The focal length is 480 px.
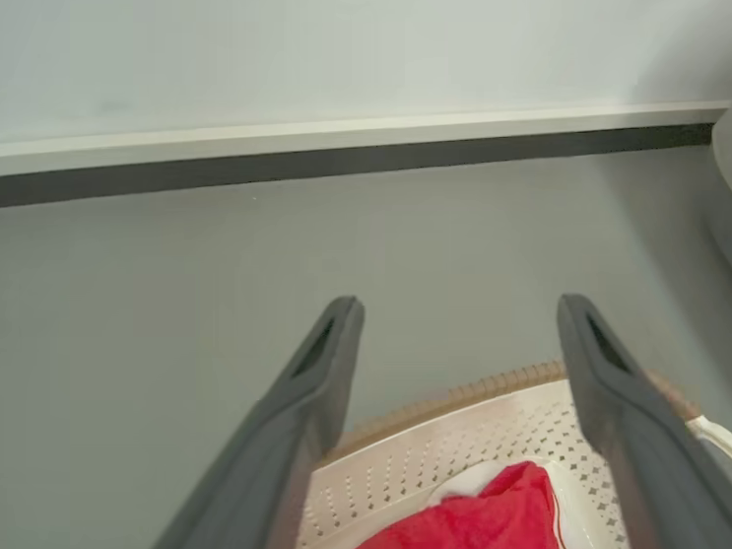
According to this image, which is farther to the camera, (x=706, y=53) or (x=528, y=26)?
(x=706, y=53)

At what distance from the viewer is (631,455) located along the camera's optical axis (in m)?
0.066

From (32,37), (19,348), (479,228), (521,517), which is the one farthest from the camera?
(479,228)

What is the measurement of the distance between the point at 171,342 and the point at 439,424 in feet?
0.841

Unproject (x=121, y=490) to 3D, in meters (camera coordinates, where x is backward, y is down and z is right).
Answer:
(-0.379, 0.157, -0.176)

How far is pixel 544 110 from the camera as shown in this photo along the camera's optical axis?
0.521 metres

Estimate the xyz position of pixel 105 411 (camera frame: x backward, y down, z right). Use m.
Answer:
(-0.408, 0.106, -0.200)

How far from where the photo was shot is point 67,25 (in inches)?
14.65

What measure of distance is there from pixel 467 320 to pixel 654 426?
0.394 metres

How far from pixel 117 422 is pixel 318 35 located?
13.72 inches

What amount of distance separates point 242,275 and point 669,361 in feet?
1.390

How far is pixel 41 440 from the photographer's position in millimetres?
396

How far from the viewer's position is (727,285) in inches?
19.05

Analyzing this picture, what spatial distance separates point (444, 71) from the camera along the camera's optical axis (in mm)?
460

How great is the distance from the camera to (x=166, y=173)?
50.3 centimetres

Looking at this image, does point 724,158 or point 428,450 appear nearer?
point 428,450

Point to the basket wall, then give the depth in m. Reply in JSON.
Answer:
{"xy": [448, 451], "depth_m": 0.324}

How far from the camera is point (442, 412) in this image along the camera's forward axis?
27.9 centimetres
